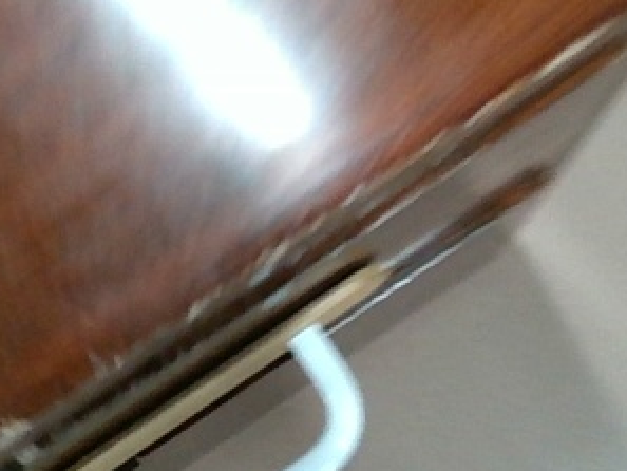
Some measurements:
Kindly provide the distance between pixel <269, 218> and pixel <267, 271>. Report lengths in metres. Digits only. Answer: 0.009
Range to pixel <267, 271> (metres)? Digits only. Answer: 0.139
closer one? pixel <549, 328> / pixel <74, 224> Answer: pixel <74, 224>
